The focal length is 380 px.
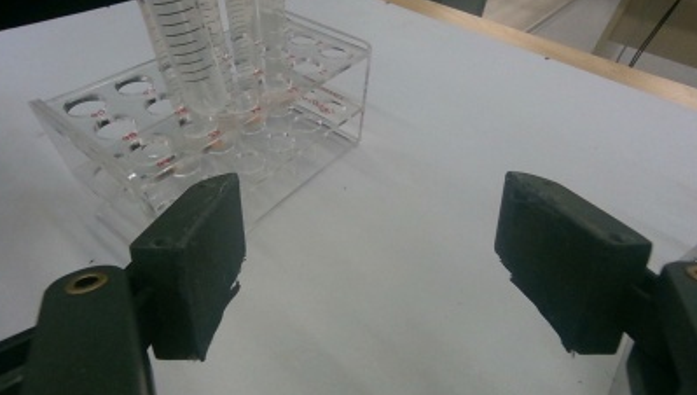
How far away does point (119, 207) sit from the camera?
0.720ft

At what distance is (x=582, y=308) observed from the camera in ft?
0.243

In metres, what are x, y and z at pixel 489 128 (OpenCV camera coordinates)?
(0.110, -0.054, 0.298)

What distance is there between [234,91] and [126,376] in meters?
0.161

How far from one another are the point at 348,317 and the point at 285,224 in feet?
0.219

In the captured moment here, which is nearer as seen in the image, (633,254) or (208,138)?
(633,254)

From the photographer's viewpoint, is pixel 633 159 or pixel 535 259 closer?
pixel 535 259

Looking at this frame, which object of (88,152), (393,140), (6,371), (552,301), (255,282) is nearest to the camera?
(6,371)

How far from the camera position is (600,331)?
7.5 centimetres

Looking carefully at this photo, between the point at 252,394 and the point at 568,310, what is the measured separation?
0.130m

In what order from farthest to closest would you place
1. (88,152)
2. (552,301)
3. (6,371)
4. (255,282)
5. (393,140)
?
(393,140) > (255,282) > (88,152) > (552,301) > (6,371)

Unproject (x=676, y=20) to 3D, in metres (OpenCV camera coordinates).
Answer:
(0.972, -0.526, 1.138)

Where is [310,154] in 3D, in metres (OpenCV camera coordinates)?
(-0.026, -0.029, 0.260)

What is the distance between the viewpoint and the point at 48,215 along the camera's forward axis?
0.212 m

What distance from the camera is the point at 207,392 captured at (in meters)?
0.155

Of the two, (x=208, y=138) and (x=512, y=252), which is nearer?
(x=512, y=252)

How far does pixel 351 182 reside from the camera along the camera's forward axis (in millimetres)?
246

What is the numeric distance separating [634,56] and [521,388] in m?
1.485

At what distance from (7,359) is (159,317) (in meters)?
0.022

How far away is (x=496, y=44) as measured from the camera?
0.404m

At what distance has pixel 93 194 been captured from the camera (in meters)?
0.226

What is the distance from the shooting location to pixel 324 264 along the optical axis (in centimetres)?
20.2

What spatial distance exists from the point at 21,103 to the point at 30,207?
11.8 centimetres
